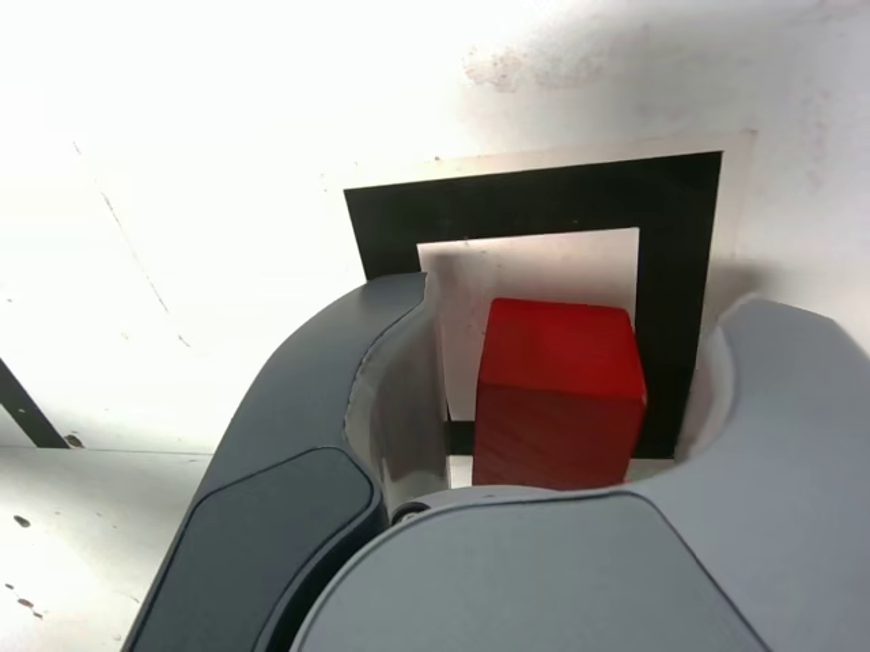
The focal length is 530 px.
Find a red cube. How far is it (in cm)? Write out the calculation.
Pixel: (560, 381)
Edge pixels: (477, 390), (645, 401)
Size in pixels = √((645 - 477)² + (401 - 390)²) = 168 px
Real size ≈ 3.9 cm
Depth = focal length × real size / size in pixels = 530 × 3.9 / 168 = 12.3 cm
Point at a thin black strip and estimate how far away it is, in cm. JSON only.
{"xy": [22, 408], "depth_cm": 23.7}
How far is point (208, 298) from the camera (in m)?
0.180
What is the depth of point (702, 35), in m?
0.114
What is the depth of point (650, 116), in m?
0.125
